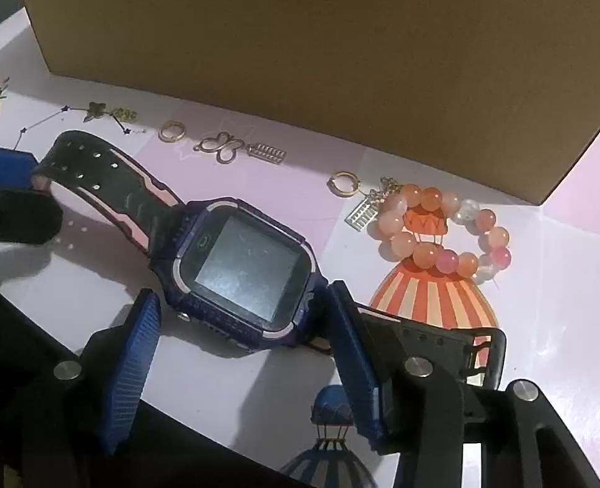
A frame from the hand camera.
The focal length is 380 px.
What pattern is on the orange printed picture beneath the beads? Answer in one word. Stripes
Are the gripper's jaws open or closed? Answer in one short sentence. The gripper's jaws are open.
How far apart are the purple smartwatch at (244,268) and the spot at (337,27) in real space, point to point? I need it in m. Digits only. 0.093
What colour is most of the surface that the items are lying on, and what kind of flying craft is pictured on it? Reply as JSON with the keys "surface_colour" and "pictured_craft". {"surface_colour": "white", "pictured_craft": "hot air balloon"}
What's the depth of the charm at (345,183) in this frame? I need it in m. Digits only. 0.164
